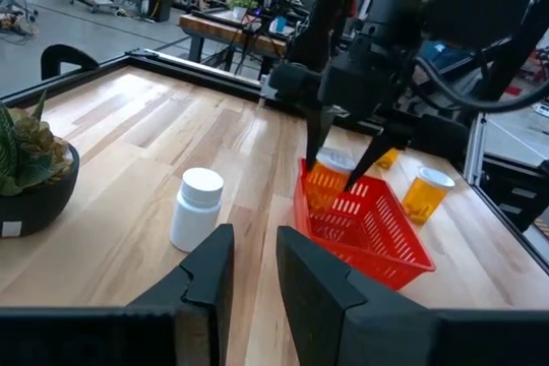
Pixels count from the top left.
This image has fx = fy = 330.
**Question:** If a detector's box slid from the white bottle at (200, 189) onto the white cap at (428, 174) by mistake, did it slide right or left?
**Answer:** Right.

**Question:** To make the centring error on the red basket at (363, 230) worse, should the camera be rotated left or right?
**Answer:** Left.

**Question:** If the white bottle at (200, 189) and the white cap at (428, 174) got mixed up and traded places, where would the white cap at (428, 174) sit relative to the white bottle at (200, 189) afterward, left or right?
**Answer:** Left.

